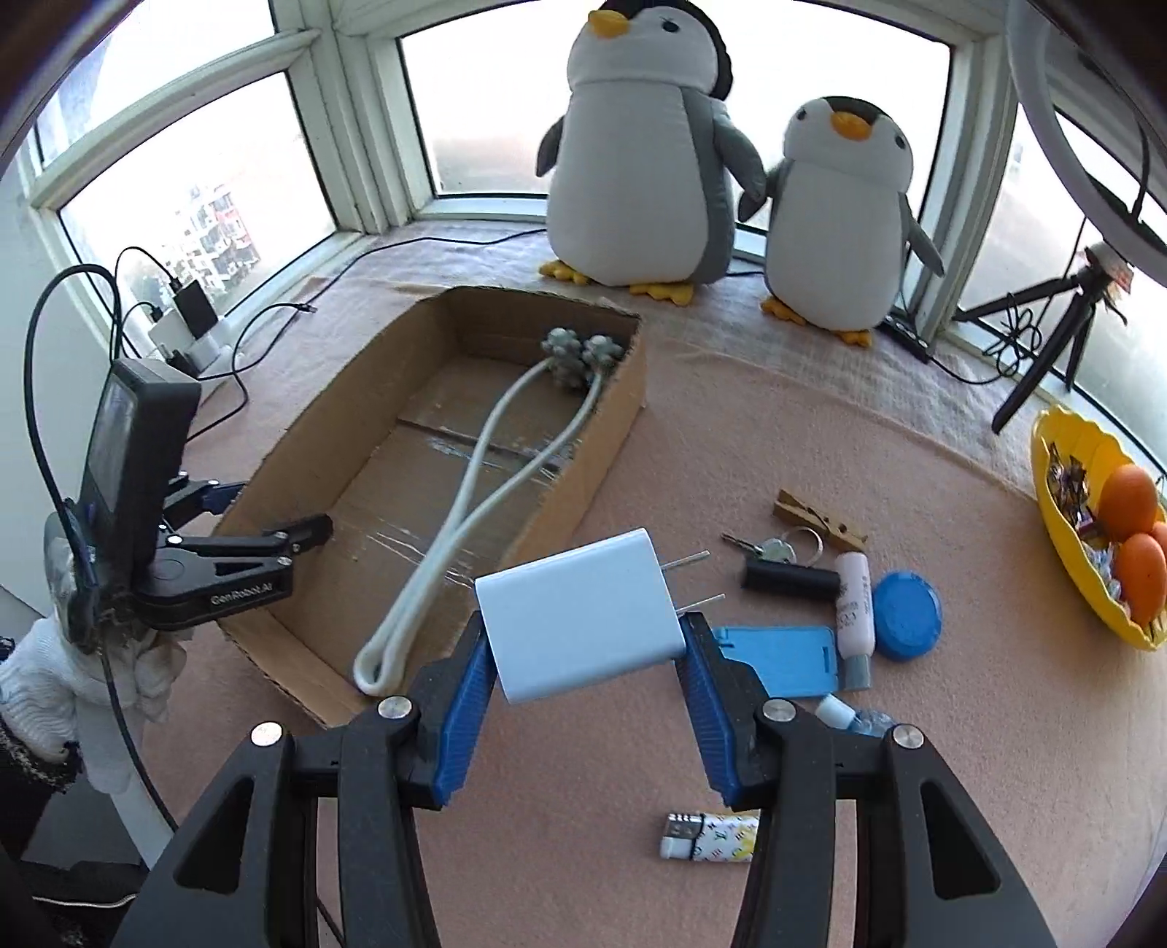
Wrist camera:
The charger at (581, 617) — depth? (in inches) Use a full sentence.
From the lens, the charger at (581, 617) is about 4.1 inches away.

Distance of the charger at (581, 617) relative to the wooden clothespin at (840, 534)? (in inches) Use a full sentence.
The wooden clothespin at (840, 534) and the charger at (581, 617) are 7.2 inches apart.

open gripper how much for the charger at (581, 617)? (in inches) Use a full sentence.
To grasp the charger at (581, 617), the gripper must open about 1.8 inches.

